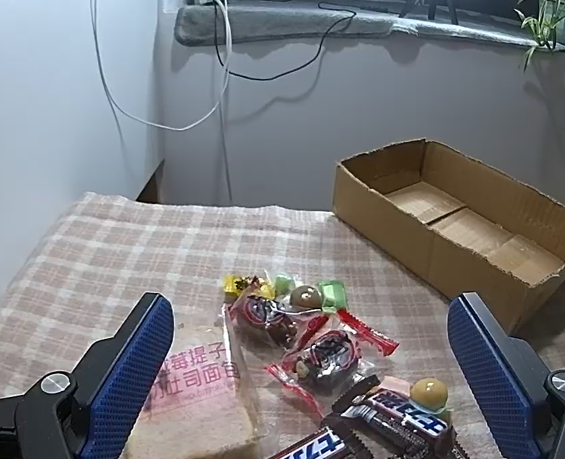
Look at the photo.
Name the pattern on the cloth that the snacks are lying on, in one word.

Checked

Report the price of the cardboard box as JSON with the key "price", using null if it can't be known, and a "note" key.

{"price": null, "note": "The photo doesn't show what the box cost."}

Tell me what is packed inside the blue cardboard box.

Nothing; the box is brown and empty.

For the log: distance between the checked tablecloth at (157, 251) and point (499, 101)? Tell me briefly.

Straight-line distance, the checked tablecloth at (157, 251) to point (499, 101): 75.5 cm.

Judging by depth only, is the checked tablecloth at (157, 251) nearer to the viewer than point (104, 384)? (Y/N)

N

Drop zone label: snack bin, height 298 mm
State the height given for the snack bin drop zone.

The height given for the snack bin drop zone is 298 mm.

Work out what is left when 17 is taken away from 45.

Taking 17 away from 45 leaves 28.

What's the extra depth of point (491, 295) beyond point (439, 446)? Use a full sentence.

The camera's distance to point (491, 295) is greater than its distance to point (439, 446) by 8.8 cm.

